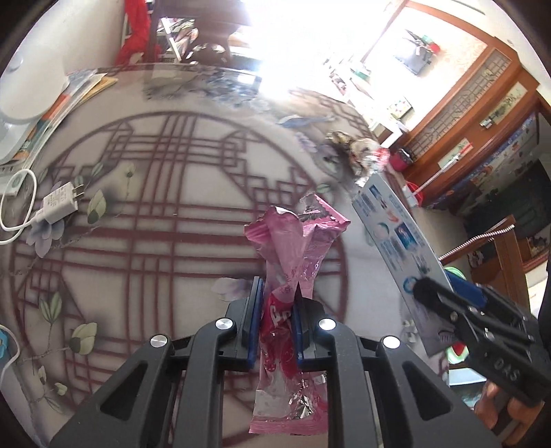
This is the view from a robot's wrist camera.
greater camera distance (the point at [105, 223], the point at [436, 117]): The point at [436, 117].
the point at [160, 329]/the point at [395, 159] farther from lens: The point at [395, 159].
distance camera to the point at [424, 210]: 198.0 cm.
distance from the point at [424, 210] to the point at [436, 117]: 112.0 cm.
lens-to-point at [394, 321] distance: 24.0 cm.
